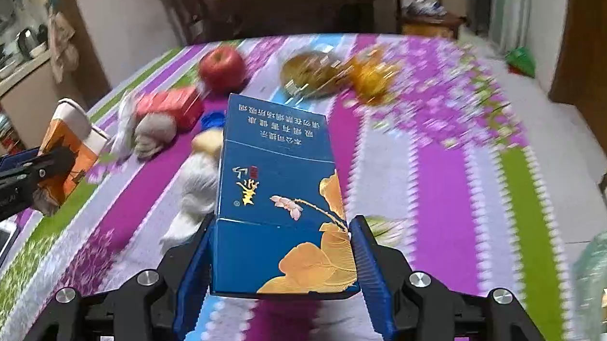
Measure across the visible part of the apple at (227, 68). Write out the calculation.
Physical size ≈ 6.8 cm
Endpoints: (205, 83), (242, 59)
Size in pixels = √((242 - 205)² + (83 - 59)²) = 44 px
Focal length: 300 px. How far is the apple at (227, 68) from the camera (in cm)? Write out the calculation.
Depth = focal length · physical size / size in pixels = 300 · 6.8 / 44 = 46.4 cm
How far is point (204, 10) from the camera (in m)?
2.03
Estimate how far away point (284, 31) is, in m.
1.37
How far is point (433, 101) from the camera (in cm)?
35.4
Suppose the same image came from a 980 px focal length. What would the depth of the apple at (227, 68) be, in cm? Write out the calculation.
Depth = focal length · physical size / size in pixels = 980 · 6.8 / 44 = 151.5 cm
